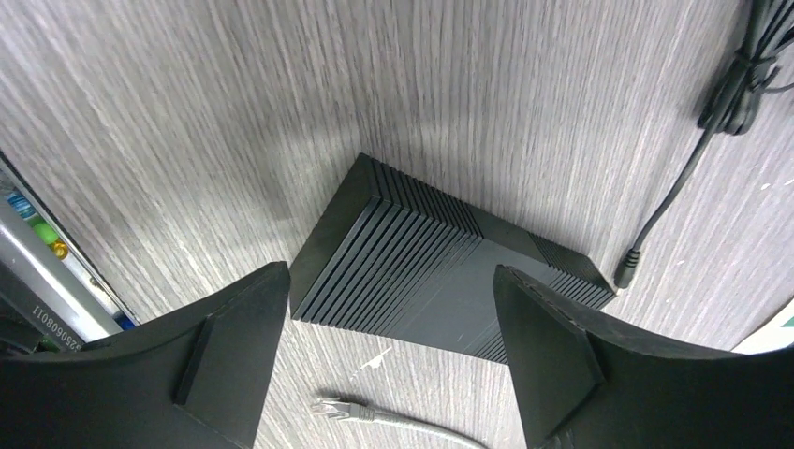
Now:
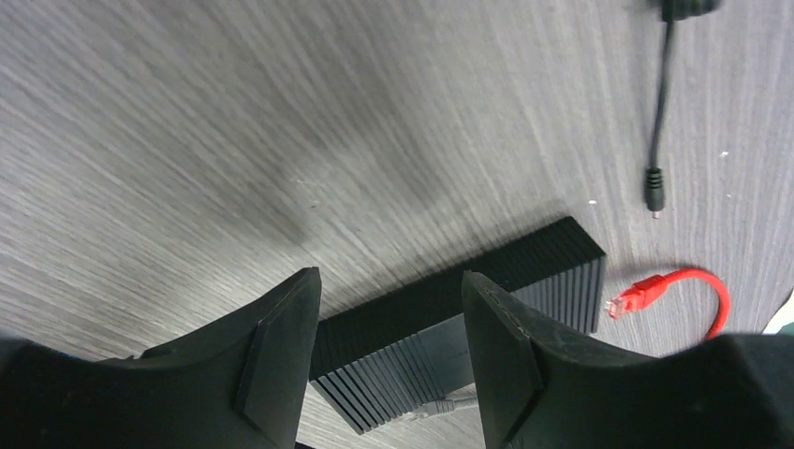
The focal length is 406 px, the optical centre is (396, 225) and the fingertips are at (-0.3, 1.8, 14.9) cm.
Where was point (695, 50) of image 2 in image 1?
[701, 164]
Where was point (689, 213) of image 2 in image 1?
[636, 304]
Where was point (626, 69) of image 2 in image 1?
[655, 156]
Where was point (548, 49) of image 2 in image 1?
[615, 109]
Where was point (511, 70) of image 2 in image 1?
[583, 113]
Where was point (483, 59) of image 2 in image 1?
[570, 92]
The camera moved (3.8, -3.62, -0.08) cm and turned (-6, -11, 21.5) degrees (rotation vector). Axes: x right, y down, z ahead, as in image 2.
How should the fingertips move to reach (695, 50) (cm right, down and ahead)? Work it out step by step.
Same point in image 1: (701, 164)
Lens distortion: small
Corrected for the turn = (701, 164) rotated by (6, 11, -21.5) degrees = (794, -46)
Parallax in x = 794 - 695 = 99 px
Pixels from centre = 794 - 396 = 398 px
Depth = (focal length × move right - pixels from centre × move ahead) / parallax = (406 × 3.8 - 398 × (-0.08)) / 99 = (1542.8 - (-31.84)) / 99 = 1574.64 / 99 = 15.9 cm
Right of the camera ≈ 11.9 cm
Down from the camera ≈ -7.0 cm
Offset = (right, down, depth) - fingertips = (11.9, -7.0, 15.9) - (-0.3, 1.8, 14.9) = (12.2, -8.8, 1.0) cm
Between the fingers? no
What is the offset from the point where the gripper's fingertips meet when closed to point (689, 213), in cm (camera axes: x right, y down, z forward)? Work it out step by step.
Same point in image 1: (636, 304)
Lens distortion: small
Corrected for the turn = (636, 304) rotated by (6, 11, -21.5) degrees = (760, 147)
Parallax in x = 760 - 689 = 71 px
Pixels from centre = 760 - 396 = 364 px
Depth = (focal length × move right - pixels from centre × move ahead) / parallax = (406 × 3.8 - 364 × (-0.08)) / 71 = (1542.8 - (-29.12)) / 71 = 1571.92 / 71 = 22.1 cm
Right of the camera ≈ 16.2 cm
Down from the camera ≈ -0.6 cm
Offset = (right, down, depth) - fingertips = (16.2, -0.6, 22.1) - (-0.3, 1.8, 14.9) = (16.5, -2.4, 7.2) cm
Between the fingers? no
